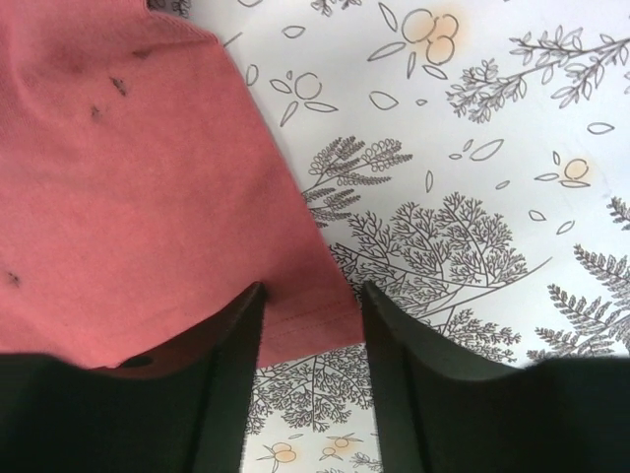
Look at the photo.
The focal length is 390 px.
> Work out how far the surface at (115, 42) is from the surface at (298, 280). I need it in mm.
99 mm
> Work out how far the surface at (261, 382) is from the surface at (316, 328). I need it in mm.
40 mm
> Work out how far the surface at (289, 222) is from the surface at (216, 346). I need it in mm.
64 mm
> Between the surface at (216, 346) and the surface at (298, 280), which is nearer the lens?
the surface at (216, 346)
